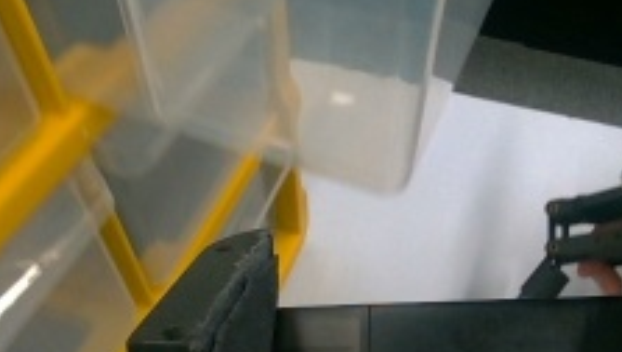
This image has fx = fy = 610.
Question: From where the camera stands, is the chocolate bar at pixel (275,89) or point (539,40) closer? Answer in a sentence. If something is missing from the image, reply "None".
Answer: None

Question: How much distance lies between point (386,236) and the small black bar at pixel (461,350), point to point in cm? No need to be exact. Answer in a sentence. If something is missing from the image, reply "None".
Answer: The straight-line distance between point (386,236) and the small black bar at pixel (461,350) is 33 cm.

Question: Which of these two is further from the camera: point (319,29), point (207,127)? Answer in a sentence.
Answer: Between point (319,29) and point (207,127), the greater distance from the camera belongs to point (207,127).

